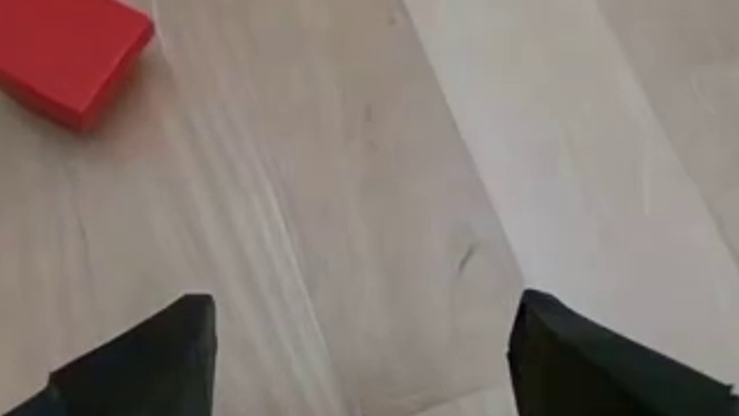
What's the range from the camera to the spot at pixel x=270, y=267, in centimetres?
about 17.5 cm
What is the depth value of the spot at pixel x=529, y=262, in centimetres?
about 17.7 cm
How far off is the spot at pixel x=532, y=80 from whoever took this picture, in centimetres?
about 19.3 cm
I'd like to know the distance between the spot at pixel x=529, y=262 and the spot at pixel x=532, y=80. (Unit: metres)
about 0.047 m
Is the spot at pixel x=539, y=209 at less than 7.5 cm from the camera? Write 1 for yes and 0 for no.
0
